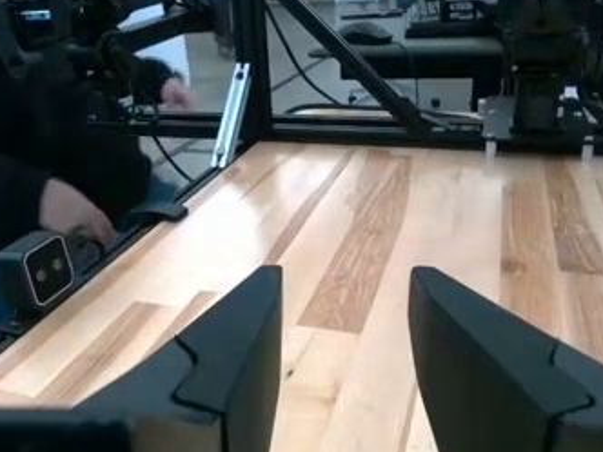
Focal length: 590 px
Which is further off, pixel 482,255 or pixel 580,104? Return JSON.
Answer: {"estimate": "pixel 580,104"}
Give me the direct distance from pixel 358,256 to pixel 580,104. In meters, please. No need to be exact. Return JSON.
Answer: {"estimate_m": 0.43}
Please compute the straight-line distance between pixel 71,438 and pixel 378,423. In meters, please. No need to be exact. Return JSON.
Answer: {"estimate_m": 0.32}
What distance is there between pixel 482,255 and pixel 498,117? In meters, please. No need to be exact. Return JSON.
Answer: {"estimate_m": 0.33}
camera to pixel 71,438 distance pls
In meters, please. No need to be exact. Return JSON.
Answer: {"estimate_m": 0.04}
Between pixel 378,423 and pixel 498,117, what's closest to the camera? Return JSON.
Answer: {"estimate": "pixel 378,423"}
